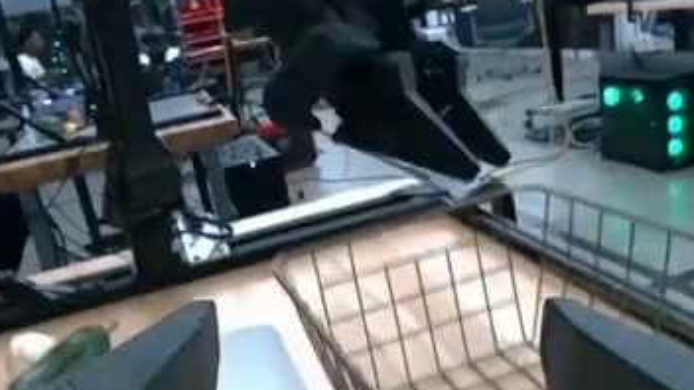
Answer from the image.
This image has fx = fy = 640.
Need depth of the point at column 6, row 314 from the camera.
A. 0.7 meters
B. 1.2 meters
A.
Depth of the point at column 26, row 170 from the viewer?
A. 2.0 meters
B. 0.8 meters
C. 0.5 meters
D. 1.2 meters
A.
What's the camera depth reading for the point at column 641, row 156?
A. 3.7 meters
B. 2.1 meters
A.
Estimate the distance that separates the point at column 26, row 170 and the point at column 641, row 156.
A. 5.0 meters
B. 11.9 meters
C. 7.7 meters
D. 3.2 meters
D.
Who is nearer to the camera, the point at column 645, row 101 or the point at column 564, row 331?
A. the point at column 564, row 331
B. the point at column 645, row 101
A.
